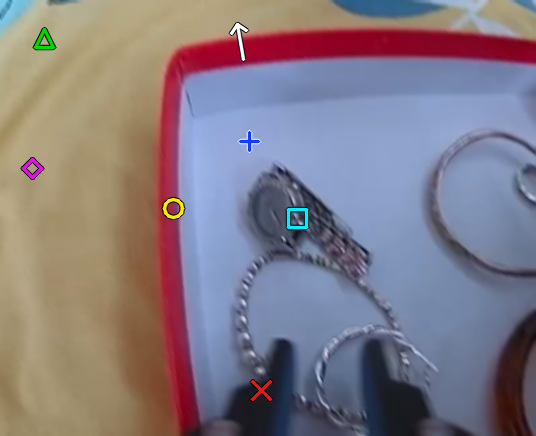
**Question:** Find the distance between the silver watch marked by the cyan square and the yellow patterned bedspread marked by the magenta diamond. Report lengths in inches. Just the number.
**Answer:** 5.1

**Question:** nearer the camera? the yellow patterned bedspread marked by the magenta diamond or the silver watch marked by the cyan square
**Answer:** silver watch

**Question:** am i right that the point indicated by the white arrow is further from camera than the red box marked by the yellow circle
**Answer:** yes

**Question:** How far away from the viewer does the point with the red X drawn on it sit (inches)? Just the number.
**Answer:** 3.7

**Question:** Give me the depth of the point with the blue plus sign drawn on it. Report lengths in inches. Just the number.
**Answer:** 6.8

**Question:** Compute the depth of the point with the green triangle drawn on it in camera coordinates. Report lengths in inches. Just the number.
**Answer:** 9.0

